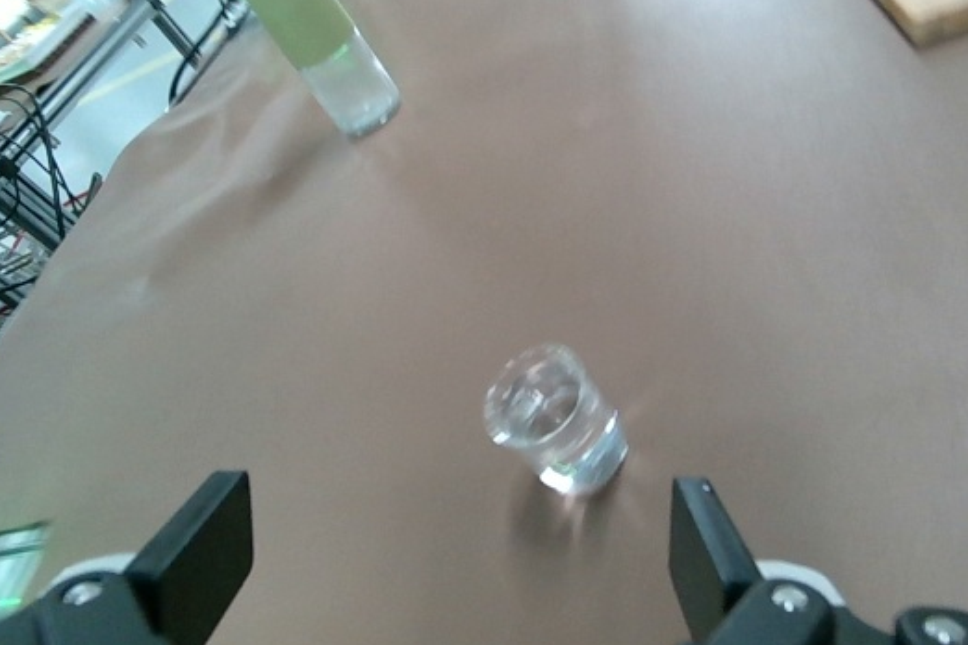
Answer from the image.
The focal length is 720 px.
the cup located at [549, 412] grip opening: 4.6 cm.
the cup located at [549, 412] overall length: 7.6 cm.
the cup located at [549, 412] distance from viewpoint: 33.9 cm.
